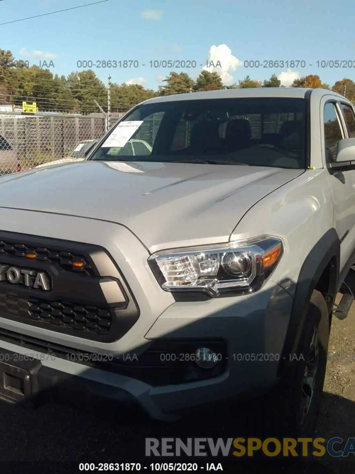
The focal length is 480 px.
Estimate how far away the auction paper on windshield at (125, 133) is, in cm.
380.1
